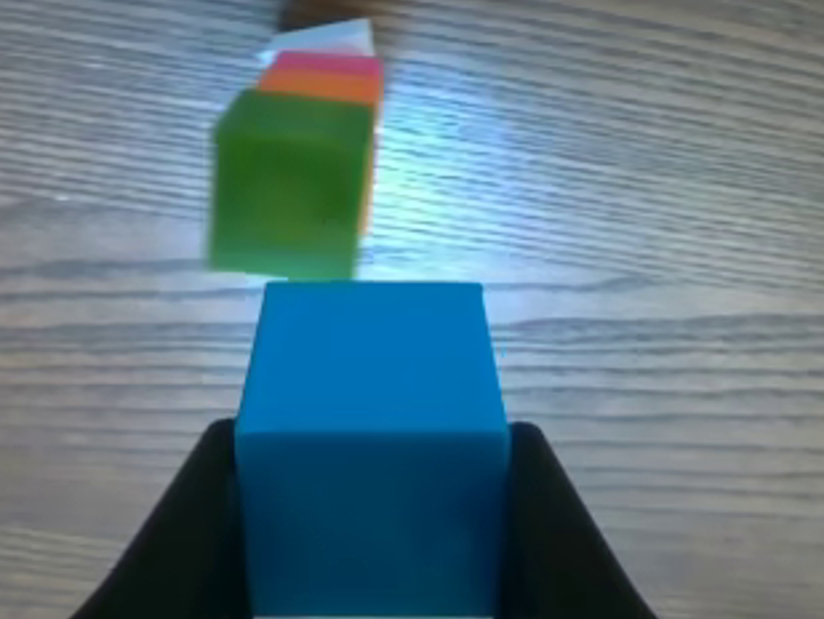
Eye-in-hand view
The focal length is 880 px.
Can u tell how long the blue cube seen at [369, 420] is 38 millimetres
